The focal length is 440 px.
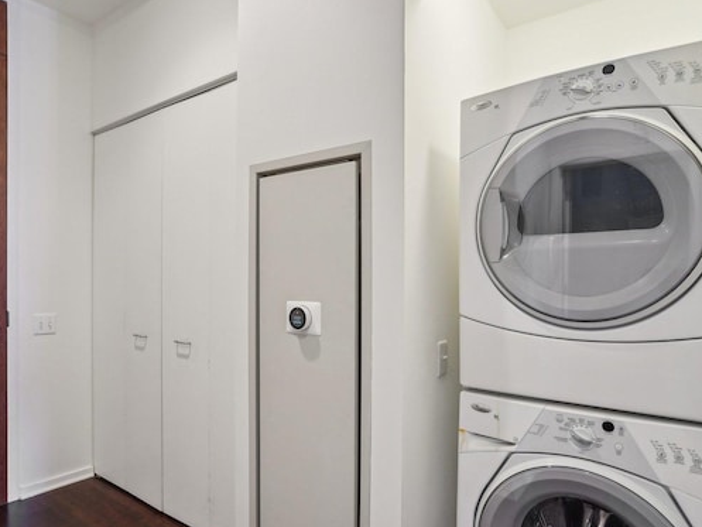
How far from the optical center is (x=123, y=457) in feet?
8.21

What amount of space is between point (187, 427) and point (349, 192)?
5.03 feet

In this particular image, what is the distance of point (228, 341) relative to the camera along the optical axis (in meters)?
2.05

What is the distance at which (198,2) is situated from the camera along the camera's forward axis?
7.08 ft

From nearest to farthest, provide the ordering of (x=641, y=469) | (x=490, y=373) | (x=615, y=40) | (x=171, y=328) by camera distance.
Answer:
1. (x=641, y=469)
2. (x=490, y=373)
3. (x=615, y=40)
4. (x=171, y=328)

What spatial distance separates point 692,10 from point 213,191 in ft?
6.67

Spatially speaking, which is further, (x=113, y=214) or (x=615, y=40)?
(x=113, y=214)

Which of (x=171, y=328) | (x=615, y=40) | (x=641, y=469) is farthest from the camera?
(x=171, y=328)

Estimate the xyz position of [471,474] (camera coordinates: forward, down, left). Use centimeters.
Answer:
(129, 61, -35)

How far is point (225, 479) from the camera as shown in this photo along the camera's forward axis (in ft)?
6.62

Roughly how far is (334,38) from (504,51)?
3.33ft

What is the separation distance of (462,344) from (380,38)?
3.18 ft

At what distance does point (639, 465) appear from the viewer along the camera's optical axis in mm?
1086

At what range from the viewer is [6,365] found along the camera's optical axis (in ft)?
7.75

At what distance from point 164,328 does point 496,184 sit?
1.83 m

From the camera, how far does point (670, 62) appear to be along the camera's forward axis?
3.58 ft

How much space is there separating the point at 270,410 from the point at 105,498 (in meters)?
1.59

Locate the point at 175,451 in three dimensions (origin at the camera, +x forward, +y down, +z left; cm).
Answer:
(222, 97, 90)

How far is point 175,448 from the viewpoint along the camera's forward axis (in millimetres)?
2218

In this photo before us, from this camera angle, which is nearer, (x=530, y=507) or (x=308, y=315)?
(x=530, y=507)

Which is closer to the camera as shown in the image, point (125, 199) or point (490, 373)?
point (490, 373)

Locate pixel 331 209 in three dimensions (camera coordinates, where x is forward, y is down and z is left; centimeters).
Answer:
(147, -18, 7)

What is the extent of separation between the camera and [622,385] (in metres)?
1.13
